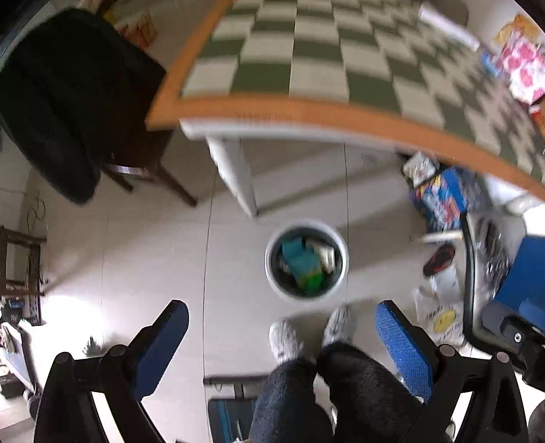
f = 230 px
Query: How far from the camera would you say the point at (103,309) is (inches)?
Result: 33.6 inches.
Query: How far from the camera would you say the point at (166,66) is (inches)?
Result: 47.8 inches.
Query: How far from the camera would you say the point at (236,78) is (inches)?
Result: 9.7 inches.
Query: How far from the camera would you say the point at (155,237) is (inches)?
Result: 36.6 inches.
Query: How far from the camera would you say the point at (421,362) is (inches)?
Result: 2.4 inches.
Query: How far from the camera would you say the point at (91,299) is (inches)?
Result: 34.0 inches.
